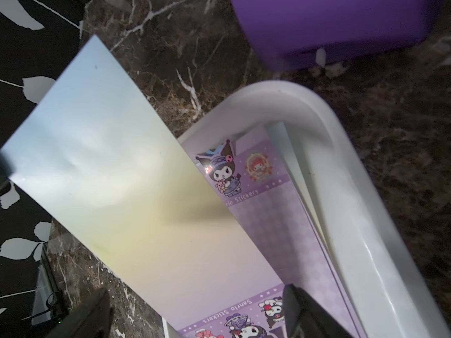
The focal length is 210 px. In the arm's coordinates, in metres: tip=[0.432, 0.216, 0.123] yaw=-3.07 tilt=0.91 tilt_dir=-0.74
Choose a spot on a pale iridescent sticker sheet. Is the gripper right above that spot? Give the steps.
Pale iridescent sticker sheet: pixel (112, 179)
Going straight down, the gripper lands at: (250, 270)
Error right in the picture: about -0.047 m
Error up in the picture: about 0.052 m
Picture right, in the arm's axes = (cos(yaw), sin(yaw)) = (cos(-3.07), sin(-3.07)) = (-0.997, -0.072)
Picture up, in the arm's axes = (-sin(yaw), cos(yaw)) = (0.072, -0.997)
Move = error right * picture right + error up * picture up = -0.047 * (-0.997, -0.072) + 0.052 * (0.072, -0.997) = (0.051, -0.048) m
Target = tip + move = (0.432, 0.216) + (0.051, -0.048) = (0.483, 0.168) m
Distance to move = sqrt(0.051^2 + (-0.048)^2) = 0.070 m
Lined up (within 0.02 m)? 0.070 >= 0.02, so no
